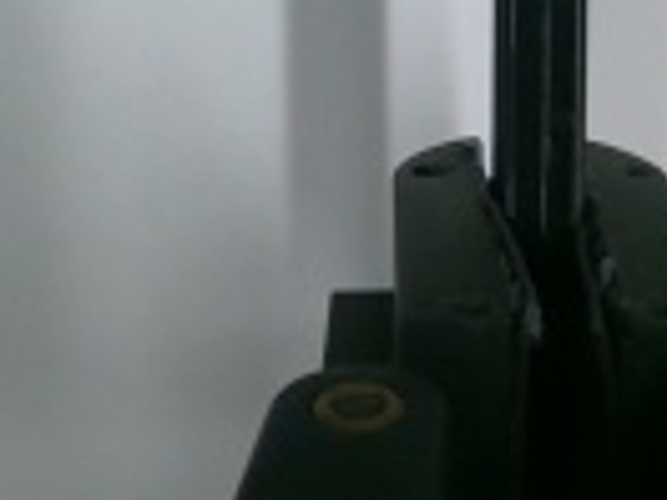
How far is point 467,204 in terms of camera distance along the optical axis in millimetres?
98

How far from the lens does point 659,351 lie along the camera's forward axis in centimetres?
7.6

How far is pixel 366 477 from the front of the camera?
6.6 centimetres

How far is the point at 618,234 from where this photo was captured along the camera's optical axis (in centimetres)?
9.0

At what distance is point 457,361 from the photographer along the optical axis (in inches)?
3.11

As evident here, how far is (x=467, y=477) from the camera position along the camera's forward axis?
0.079 metres

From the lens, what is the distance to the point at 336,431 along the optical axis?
0.232ft

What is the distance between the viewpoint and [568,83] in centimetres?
9.3

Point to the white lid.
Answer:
[22, 78]

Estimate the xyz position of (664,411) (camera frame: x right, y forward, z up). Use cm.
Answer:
(2.3, 7.7, -1.1)
